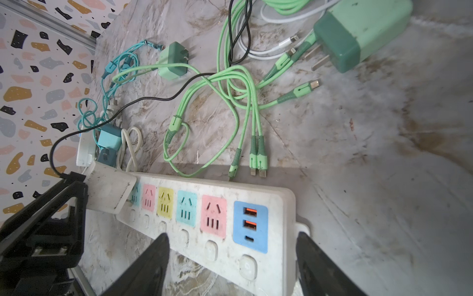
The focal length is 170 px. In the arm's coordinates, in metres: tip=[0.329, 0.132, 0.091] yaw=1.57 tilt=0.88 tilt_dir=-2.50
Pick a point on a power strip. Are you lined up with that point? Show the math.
Power strip: pixel (229, 224)
Where the gripper would land if lowered vertically: (264, 227)
Gap right in the image ≈ -0.035 m
Gap up in the image ≈ -0.003 m
Image right, in the arm's axes = (cos(yaw), sin(yaw)) = (cos(1.57), sin(1.57)) = (0.001, 1.000)
Image up, in the arm's axes = (-sin(yaw), cos(yaw)) = (-1.000, 0.001)
Move = gap right · image right + gap up · image up = -0.035 · (0.001, 1.000) + (-0.003) · (-1.000, 0.001) = (0.003, -0.035) m
Goal = tip + move = (0.329, 0.132) + (0.003, -0.035) = (0.332, 0.097) m
Length of the move = √(0.003² + (-0.035)²) = 0.035 m
Lined up (within 0.02 m)? 0.035 ≥ 0.02, so no
